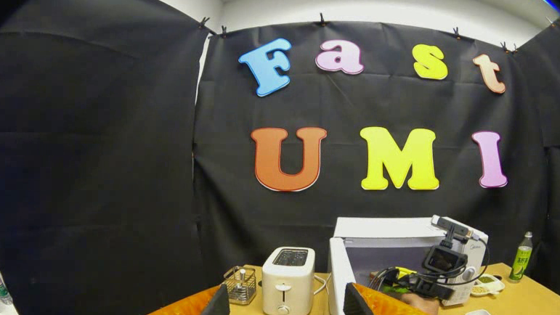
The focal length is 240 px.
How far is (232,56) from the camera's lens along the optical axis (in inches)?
39.17

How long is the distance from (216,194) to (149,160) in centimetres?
31.7

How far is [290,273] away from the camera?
429mm

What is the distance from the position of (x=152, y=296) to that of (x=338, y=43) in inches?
54.67

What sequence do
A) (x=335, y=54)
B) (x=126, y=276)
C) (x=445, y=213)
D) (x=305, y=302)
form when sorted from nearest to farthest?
1. (x=305, y=302)
2. (x=126, y=276)
3. (x=445, y=213)
4. (x=335, y=54)

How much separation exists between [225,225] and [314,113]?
0.627m

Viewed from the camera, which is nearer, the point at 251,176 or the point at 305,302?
the point at 305,302

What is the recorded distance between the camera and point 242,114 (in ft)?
3.120

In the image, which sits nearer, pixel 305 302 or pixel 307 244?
pixel 305 302

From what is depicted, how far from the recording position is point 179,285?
2.346 feet

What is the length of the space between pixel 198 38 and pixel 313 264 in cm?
112.5

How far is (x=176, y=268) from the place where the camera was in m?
0.725

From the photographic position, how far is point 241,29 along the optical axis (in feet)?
3.325

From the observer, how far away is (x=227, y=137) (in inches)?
36.92

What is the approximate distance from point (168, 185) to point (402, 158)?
2.908 ft

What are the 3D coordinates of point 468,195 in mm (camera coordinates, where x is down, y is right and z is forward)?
(142, 755, 695)

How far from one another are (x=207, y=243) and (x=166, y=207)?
27.5cm

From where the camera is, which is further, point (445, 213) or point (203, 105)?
point (203, 105)

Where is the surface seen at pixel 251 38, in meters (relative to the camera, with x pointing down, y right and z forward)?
(-0.662, -0.143, 0.994)

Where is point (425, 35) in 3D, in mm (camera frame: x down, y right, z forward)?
(-742, 701, 849)

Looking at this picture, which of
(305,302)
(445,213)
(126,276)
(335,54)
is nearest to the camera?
(305,302)

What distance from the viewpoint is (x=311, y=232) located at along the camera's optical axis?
82.0 cm

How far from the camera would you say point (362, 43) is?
90.6 centimetres
